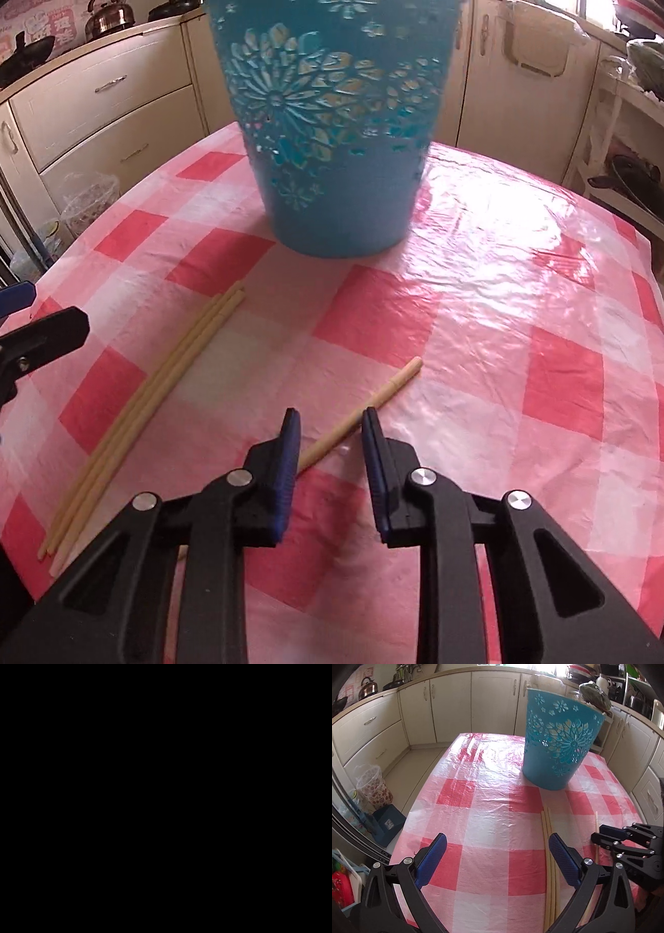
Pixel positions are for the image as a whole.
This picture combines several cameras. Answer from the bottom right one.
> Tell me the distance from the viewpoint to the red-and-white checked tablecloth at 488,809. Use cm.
18.1cm.
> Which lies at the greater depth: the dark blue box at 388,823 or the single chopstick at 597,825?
The dark blue box.
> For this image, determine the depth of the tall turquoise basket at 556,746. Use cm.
15.1cm.
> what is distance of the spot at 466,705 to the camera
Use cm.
80.4cm.
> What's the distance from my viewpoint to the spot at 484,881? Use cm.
11.5cm.
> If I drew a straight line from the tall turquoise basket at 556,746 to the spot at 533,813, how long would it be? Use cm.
10.1cm.
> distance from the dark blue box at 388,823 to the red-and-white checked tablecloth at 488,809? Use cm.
77.0cm.
